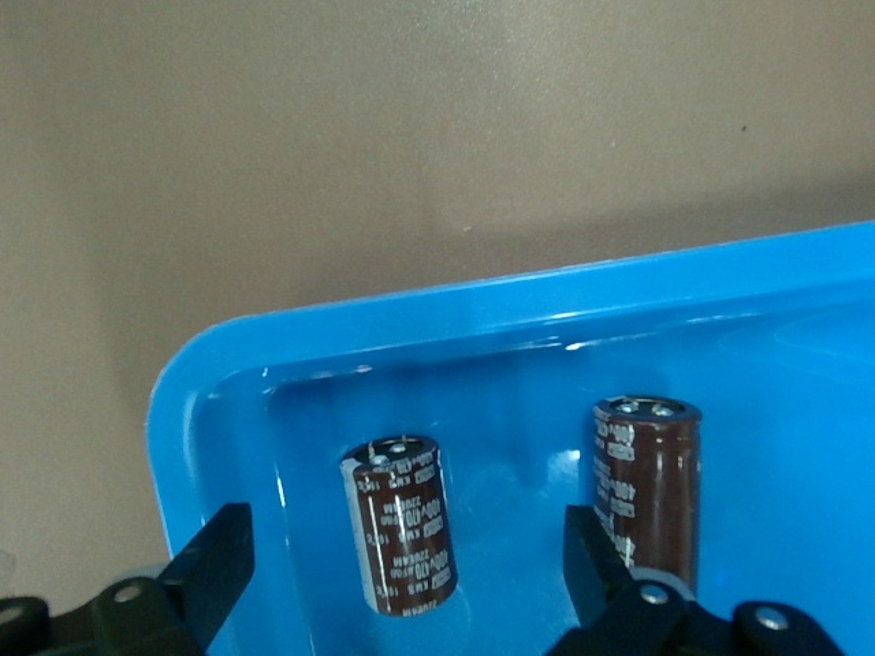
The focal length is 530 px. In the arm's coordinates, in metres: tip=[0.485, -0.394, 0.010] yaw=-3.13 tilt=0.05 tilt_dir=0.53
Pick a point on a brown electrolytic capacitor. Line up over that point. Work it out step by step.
Brown electrolytic capacitor: pixel (404, 526)
Going straight down, the gripper lands at: (408, 534)
Offset right in the picture ≈ 0.001 m
Offset up in the picture ≈ 0.009 m
Picture right, in the arm's axes = (cos(yaw), sin(yaw)) = (cos(-3.13), sin(-3.13)) = (-1.000, -0.012)
Picture up, in the arm's axes = (-sin(yaw), cos(yaw)) = (0.012, -1.000)
Move = offset right * picture right + offset up * picture up = 0.001 * (-1.000, -0.012) + 0.009 * (0.012, -1.000) = (-0.001, -0.009) m
Target = tip + move = (0.485, -0.394) + (-0.001, -0.009) = (0.484, -0.403) m
Length of the move = sqrt((-0.001)^2 + (-0.009)^2) = 0.009 m
Lined up before moving (within 0.02 m)? 0.009 < 0.02, so yes
